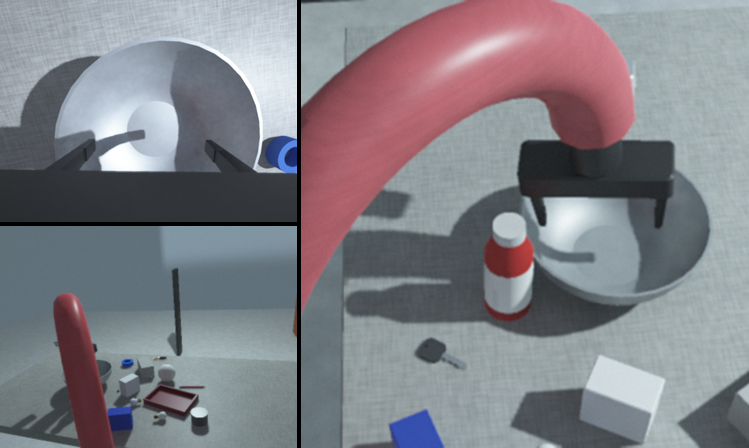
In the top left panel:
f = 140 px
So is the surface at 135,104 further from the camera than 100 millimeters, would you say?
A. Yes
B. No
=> A
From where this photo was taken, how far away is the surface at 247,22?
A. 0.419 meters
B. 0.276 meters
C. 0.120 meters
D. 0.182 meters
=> D
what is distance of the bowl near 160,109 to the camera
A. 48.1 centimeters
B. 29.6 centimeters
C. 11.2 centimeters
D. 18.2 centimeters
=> D
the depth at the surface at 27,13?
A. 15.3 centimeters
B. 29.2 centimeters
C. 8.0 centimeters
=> A
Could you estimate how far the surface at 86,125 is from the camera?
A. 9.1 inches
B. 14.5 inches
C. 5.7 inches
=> C
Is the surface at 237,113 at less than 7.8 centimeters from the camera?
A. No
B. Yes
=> A
